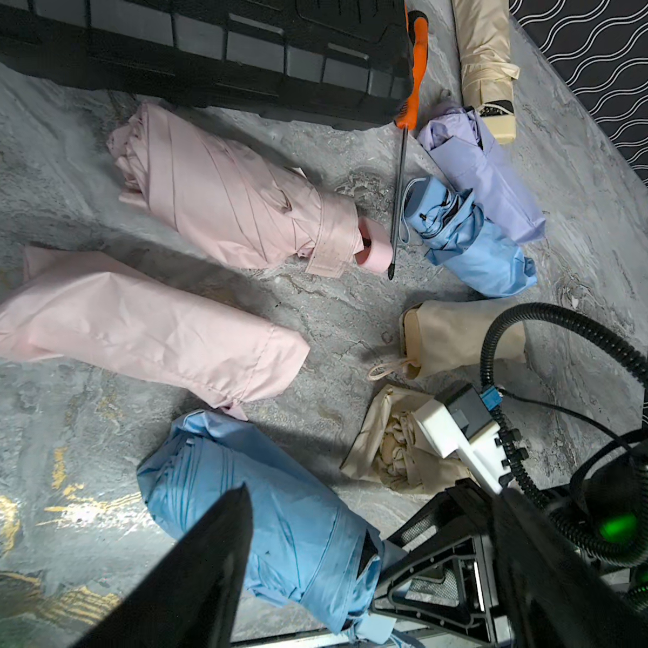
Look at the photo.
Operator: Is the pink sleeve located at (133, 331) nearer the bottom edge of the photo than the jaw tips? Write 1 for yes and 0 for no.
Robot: 0
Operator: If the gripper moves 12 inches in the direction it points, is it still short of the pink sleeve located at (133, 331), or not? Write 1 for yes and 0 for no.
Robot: 0
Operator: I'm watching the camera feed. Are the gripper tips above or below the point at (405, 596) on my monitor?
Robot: above
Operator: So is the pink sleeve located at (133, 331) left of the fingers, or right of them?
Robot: left
